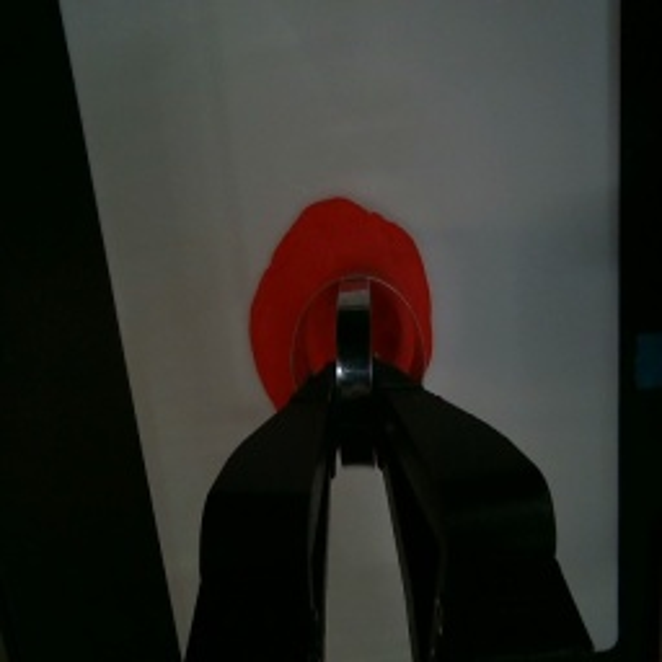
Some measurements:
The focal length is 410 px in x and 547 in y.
What's the depth of the spot at [267, 228] in this frame? [mm] No need to be exact. Digits only.
200

Tell me the distance between the camera and the white mat at [492, 208]. [mm] No need to be exact. Digits only.
198

camera to the spot at [541, 272] distance pls
[mm] No need to be exact. Digits only.
202

The spot at [552, 58] is less than 100 mm from camera, true? (yes/no)
No

Quick one: depth of the spot at [402, 215]? [mm] No need to be exact. Digits only.
198

Can you tell how far the spot at [601, 435] is from the camera? [mm] No need to be exact. Digits only.
213

Depth of the spot at [355, 500] from the viewer? [mm] No need to be exact. Digits only.
214

How far off is the white mat at [492, 208] from the spot at [601, 435]? [mm] No need to be exact. Digits only.
109

